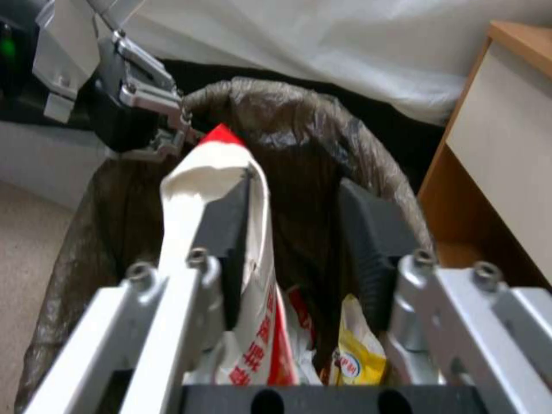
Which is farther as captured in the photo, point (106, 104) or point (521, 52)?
point (521, 52)

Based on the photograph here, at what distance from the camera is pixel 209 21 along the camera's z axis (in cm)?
42.2

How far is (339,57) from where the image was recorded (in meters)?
0.457

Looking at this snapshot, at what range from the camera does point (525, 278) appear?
605mm

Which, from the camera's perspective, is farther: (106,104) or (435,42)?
(435,42)

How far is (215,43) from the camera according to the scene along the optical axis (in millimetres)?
439

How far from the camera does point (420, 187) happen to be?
0.637 m

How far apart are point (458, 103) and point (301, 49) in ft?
0.968

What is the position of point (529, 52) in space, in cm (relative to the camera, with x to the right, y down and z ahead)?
(32.5, -14.9, 35.5)

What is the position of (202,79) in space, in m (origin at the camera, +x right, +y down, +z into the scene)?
(-0.130, -0.169, 0.490)

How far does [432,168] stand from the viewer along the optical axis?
55.5 centimetres

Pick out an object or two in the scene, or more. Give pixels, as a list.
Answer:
- yellow snack wrapper [357,351]

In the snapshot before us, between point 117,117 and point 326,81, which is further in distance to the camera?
point 326,81

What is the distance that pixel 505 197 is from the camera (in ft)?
1.326

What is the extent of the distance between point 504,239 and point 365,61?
1.656 ft

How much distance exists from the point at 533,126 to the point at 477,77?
0.400ft

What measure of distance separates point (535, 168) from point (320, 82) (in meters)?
0.315

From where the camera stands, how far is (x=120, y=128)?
217mm
